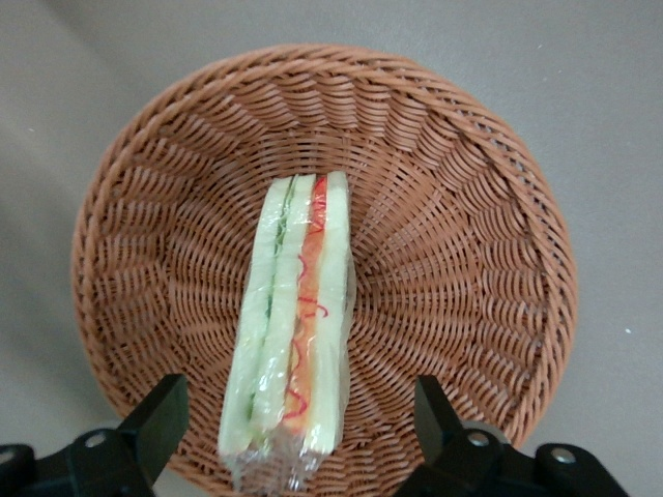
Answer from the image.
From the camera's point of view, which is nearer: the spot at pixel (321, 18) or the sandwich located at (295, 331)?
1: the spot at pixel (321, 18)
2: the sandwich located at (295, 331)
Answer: 2
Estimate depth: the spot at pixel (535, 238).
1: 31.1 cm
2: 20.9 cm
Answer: 2
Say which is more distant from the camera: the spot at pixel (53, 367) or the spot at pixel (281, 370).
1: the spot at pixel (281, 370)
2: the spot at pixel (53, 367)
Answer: 2
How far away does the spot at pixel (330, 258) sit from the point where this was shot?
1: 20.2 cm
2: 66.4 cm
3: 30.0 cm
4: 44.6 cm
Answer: 1
